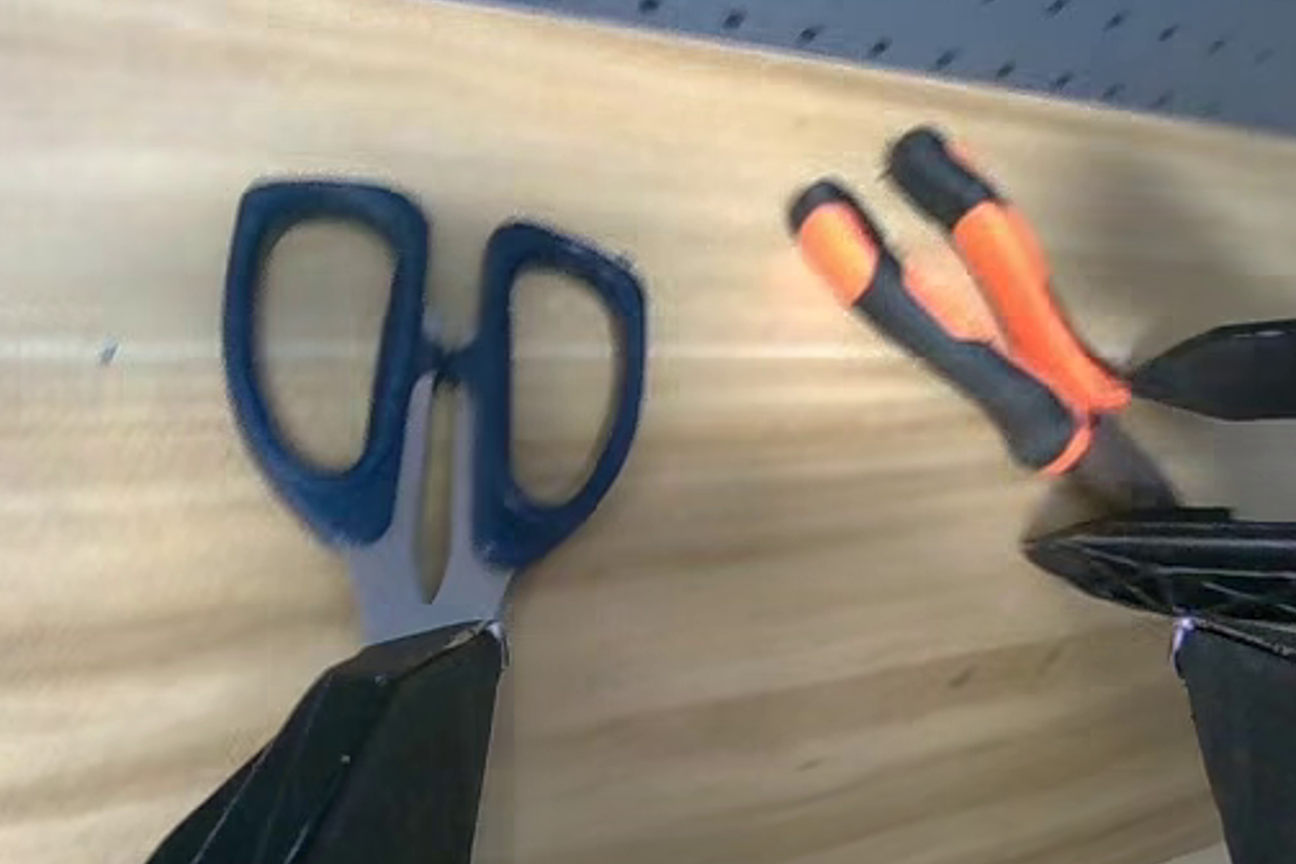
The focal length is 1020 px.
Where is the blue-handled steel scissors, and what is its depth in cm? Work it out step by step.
Position in the image: (363, 510)
Endpoints: (235, 411), (639, 411)
Apparent span = 639 - 235 = 404 px
Actual span: about 7.7 cm
Depth = focal length * actual span / apparent span = 1020 * 7.7 / 404 = 19.4 cm
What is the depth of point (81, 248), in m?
0.18
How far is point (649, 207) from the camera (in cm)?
23.9
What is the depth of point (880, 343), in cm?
25.8
